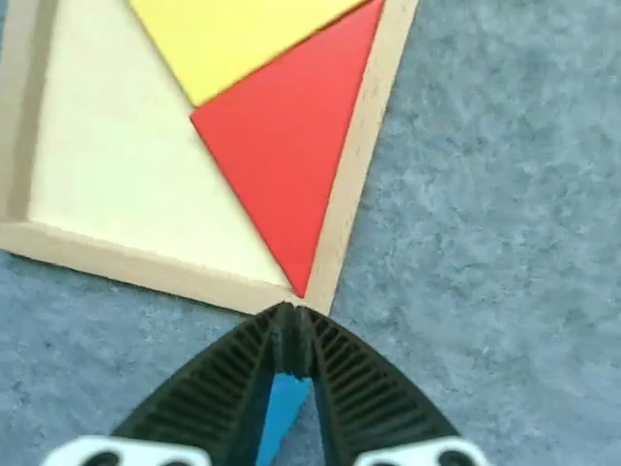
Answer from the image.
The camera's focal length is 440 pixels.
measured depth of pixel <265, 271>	15.1 centimetres.
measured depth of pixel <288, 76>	13.4 centimetres.
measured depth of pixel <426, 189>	14.6 centimetres.
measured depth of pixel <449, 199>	14.6 centimetres.
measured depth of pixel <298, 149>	13.7 centimetres.
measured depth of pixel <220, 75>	13.5 centimetres.
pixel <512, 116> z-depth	14.0 centimetres.
